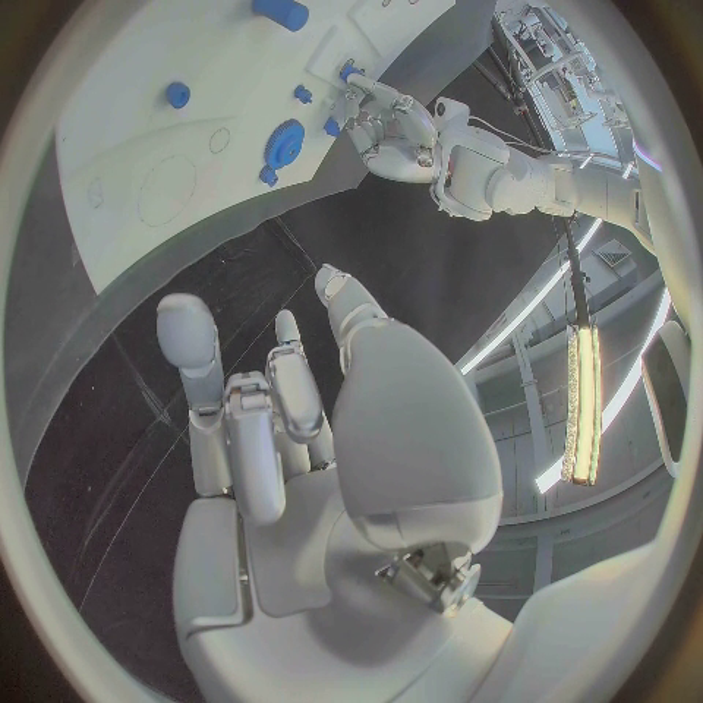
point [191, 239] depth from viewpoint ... 19.2 centimetres
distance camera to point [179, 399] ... 51.9 centimetres
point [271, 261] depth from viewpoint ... 86.6 centimetres
